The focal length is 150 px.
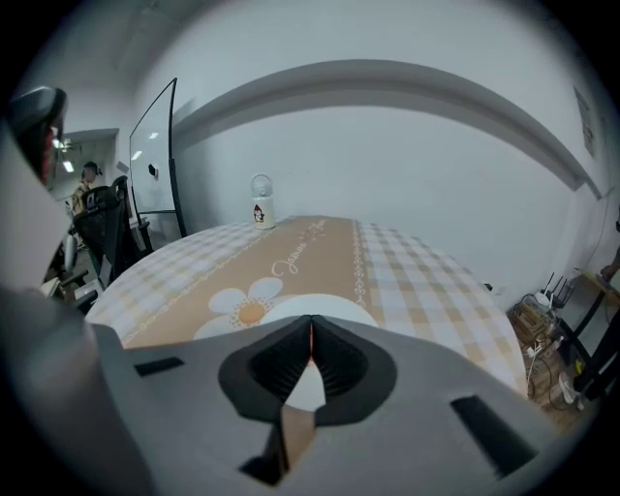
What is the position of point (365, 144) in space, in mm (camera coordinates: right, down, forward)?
(262, -479, 597)

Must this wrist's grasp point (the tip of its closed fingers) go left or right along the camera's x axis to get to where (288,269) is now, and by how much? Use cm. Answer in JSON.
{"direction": "left", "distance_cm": 4.3}

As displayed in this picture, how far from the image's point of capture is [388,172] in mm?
611

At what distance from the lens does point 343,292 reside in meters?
0.245

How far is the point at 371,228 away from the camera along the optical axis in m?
0.593

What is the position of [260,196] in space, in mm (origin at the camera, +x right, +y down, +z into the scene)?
(-195, -187, 529)

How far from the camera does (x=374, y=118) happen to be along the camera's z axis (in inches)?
21.00

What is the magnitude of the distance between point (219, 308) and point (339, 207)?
0.692 metres

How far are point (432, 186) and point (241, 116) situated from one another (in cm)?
117.3

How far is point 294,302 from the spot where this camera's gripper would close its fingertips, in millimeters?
121

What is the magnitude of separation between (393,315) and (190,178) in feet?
5.402

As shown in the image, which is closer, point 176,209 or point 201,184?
point 176,209

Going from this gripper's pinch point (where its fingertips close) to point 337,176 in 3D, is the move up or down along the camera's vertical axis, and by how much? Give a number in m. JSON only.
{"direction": "up", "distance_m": 0.399}

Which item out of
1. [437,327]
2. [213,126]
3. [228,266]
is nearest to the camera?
[437,327]

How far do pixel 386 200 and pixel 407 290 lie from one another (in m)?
0.557

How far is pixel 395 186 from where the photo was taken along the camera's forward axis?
62.3cm

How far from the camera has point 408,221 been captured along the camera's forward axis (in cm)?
65.8

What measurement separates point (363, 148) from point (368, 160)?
6.2 cm

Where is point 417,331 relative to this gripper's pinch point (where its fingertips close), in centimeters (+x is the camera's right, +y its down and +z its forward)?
(15.4, 6.8, 5.2)

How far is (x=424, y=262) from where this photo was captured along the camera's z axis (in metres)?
0.324

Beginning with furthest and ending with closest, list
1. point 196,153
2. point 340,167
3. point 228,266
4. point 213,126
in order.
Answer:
point 196,153, point 213,126, point 340,167, point 228,266

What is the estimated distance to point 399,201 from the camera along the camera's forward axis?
0.640 m

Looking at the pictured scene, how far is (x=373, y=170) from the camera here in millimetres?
630

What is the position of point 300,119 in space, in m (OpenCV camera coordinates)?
(-0.054, -0.663, 0.634)

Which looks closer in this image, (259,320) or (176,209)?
(259,320)

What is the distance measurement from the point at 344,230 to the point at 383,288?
0.346 m
